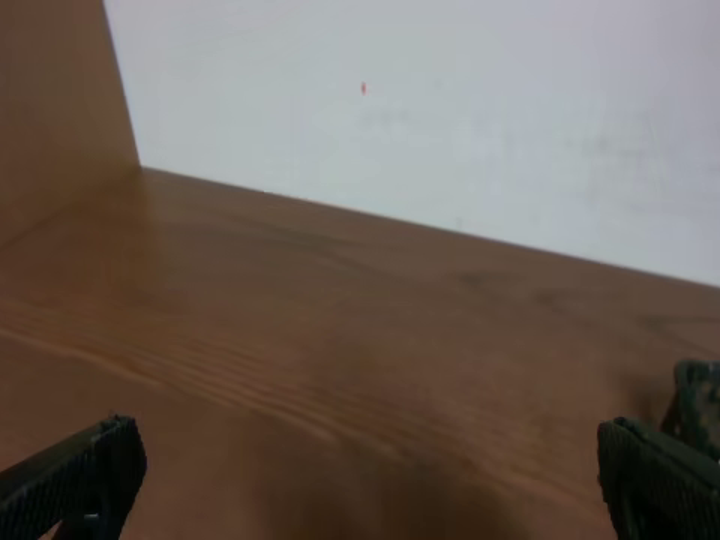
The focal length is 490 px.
depth to point (x=239, y=147) (inches)	26.9
depth at point (x=24, y=426) (inches)	14.9
distance camera to point (x=197, y=444) (inches)	14.7
point (x=591, y=36) range from camera (inches)	18.9
point (x=203, y=270) camera depth (inches)	21.7
